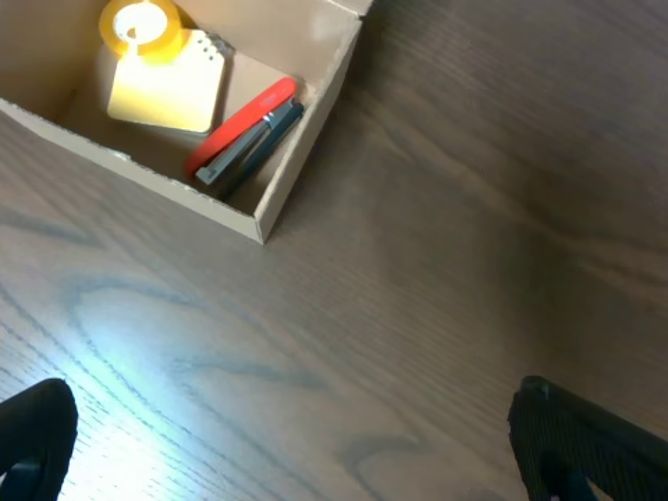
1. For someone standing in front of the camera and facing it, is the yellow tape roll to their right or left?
Right.
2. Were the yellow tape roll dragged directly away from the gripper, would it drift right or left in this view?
Left.
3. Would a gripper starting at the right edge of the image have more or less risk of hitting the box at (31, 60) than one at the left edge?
Less.
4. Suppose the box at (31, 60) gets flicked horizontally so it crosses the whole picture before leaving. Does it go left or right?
Right.
